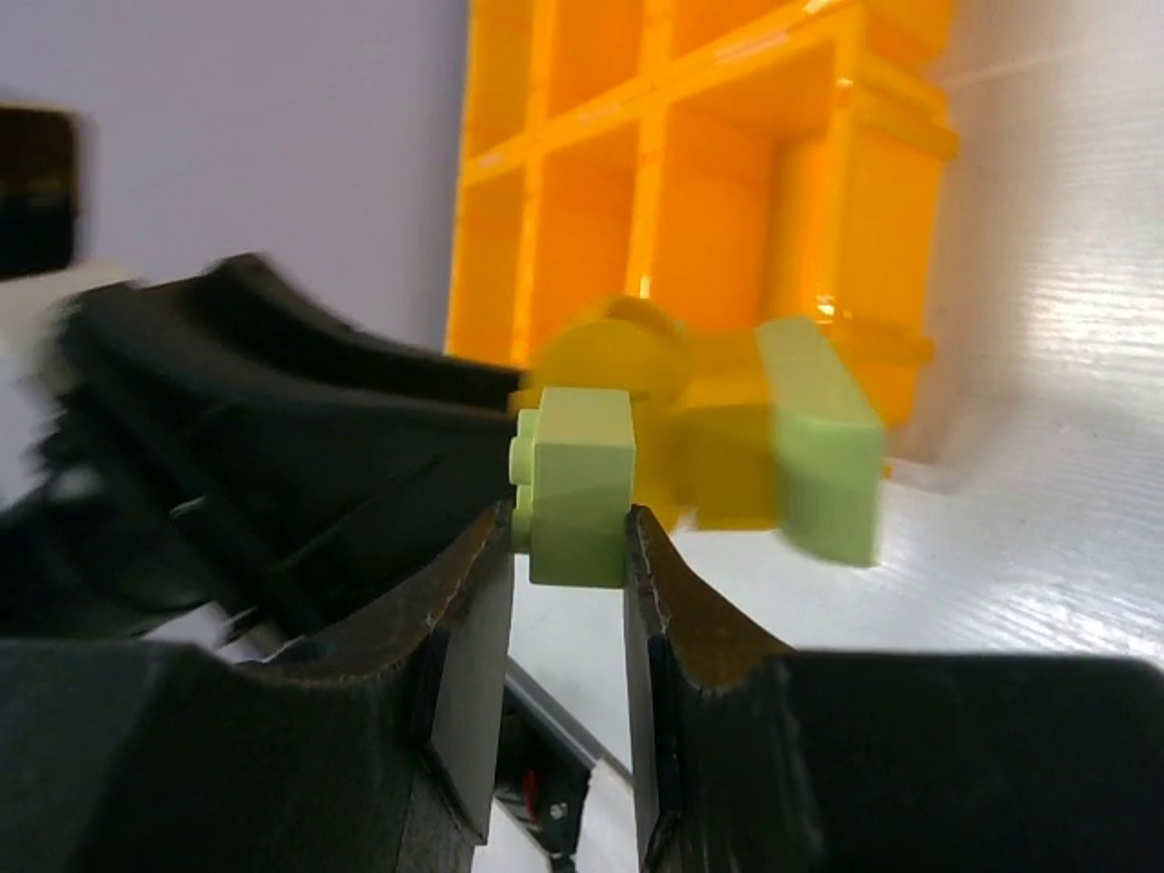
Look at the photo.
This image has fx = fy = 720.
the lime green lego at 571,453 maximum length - 0.041 m
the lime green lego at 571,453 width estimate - 0.023 m
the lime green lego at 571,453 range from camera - 0.133 m
